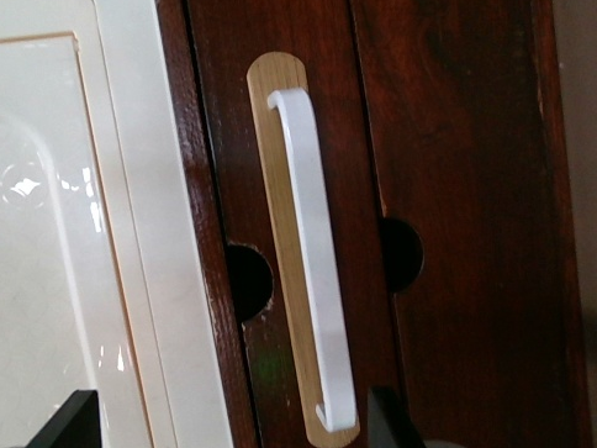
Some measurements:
pixel column 460, row 149 vs the white loop handle seen at column 310, row 275 nearer ... the white loop handle seen at column 310, row 275
pixel column 533, row 130 vs pixel column 99, row 24 nearer ... pixel column 99, row 24
pixel column 258, row 299 vs pixel column 294, row 135 nearer ... pixel column 294, row 135
pixel column 91, row 54 depth estimate ... 21.6 centimetres
